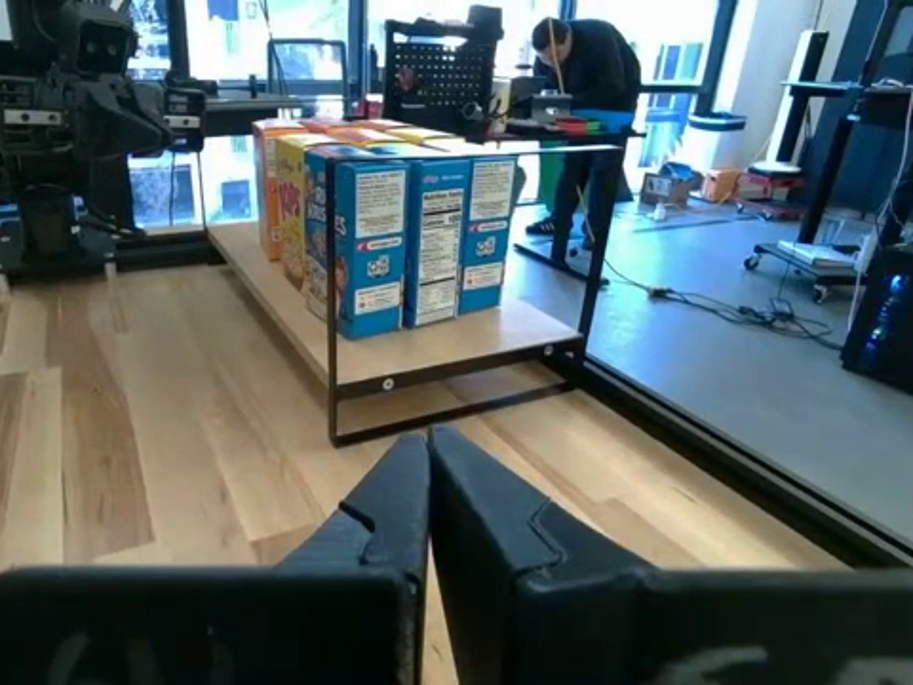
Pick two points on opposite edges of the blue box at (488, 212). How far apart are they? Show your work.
Physical size ≈ 11.6 cm
Edge pixels: (478, 309), (495, 158)
Apparent size = √((495 − 478)² + (309 − 158)²) = 152 px
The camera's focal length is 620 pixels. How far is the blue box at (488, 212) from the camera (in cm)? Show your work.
Depth = focal length × physical size ÷ apparent size = 620 × 11.6 ÷ 152 = 47.3 cm
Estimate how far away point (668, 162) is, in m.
4.932
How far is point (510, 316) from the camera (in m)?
0.487
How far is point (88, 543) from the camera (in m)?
0.316
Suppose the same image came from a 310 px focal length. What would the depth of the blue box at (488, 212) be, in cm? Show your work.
Depth = focal length × physical size ÷ apparent size = 310 × 11.6 ÷ 152 = 23.7 cm
